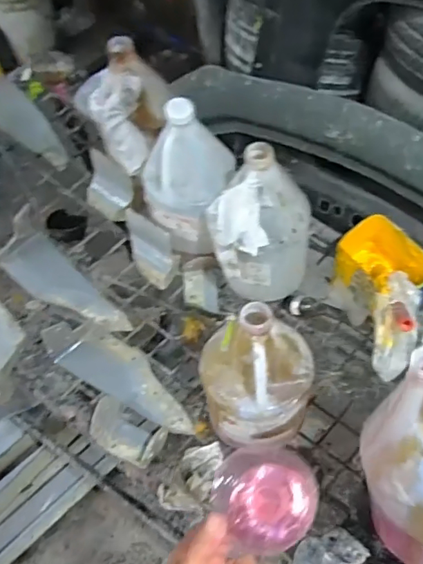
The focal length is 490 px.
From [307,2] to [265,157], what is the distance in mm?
1130

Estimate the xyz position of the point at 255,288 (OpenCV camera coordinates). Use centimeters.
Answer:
(8.2, 1.5, 89.2)

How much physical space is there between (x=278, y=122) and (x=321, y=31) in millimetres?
285

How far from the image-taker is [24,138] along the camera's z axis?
122.0 centimetres

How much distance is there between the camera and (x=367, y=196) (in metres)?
1.733

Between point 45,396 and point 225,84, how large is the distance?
4.252ft

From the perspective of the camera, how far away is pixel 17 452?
1568mm

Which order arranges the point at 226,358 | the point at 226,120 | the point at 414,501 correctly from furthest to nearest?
the point at 226,120, the point at 226,358, the point at 414,501

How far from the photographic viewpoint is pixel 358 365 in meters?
0.856

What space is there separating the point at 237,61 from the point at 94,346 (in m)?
1.650

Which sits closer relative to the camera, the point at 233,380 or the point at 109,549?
the point at 233,380

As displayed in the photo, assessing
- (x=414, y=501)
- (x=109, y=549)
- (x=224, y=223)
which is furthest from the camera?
(x=109, y=549)

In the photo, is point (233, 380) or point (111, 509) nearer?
point (233, 380)

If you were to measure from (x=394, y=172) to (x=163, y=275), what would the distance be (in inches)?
35.56

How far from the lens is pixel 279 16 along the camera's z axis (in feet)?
5.575

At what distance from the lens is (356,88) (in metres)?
2.098

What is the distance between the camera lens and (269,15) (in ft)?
5.571

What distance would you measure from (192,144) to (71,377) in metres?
0.445

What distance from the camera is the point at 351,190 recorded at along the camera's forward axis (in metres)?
1.775

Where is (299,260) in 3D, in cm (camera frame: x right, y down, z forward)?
(16.0, -3.5, 89.0)

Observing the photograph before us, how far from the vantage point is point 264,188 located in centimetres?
76.1

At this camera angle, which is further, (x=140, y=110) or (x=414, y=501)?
(x=140, y=110)

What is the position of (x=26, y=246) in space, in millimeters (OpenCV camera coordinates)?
(-352, -57, 1057)
